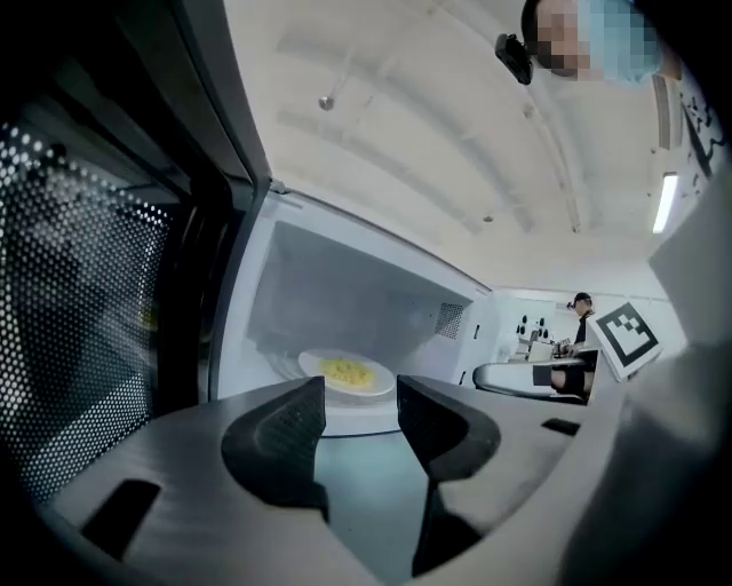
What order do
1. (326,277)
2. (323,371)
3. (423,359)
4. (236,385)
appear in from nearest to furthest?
(236,385)
(323,371)
(423,359)
(326,277)

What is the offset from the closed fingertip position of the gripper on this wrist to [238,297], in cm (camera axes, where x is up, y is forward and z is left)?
(5.0, 1.5, 11.3)

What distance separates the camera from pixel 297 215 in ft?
0.461

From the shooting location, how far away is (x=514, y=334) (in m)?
0.234

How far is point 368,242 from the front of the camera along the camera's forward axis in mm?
168

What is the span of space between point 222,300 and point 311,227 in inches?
3.73

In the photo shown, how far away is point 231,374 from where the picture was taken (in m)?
0.126

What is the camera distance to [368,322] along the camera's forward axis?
47.8 centimetres

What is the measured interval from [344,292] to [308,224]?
30.9 centimetres

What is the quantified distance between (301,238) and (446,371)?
0.282 m

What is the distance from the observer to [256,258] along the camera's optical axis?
0.130m

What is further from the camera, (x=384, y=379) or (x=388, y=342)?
(x=388, y=342)

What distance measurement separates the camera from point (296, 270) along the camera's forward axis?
0.391 metres

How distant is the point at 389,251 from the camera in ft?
0.583

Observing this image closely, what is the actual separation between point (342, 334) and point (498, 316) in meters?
0.357

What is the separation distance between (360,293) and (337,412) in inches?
12.53

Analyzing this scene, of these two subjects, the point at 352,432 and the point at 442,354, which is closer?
the point at 352,432

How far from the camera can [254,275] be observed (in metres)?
0.132

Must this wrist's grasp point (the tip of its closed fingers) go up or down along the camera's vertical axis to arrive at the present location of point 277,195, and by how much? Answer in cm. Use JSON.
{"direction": "up", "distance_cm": 13.9}

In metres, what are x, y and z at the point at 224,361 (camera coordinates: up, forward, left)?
(-0.060, 0.121, 0.123)

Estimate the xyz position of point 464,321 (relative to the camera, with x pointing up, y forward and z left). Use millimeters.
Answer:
(-45, 250, -159)

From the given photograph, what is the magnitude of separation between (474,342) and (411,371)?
13.4 centimetres

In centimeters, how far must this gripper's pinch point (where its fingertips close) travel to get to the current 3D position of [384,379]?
18.7

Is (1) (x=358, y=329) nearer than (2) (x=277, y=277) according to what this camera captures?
No

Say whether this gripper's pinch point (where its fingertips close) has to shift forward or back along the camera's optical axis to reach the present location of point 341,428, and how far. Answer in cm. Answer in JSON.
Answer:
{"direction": "forward", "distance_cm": 6.4}

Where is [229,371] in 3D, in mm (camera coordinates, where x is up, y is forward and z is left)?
(-71, 124, 122)

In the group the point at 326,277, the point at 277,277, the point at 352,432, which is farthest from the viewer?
the point at 326,277
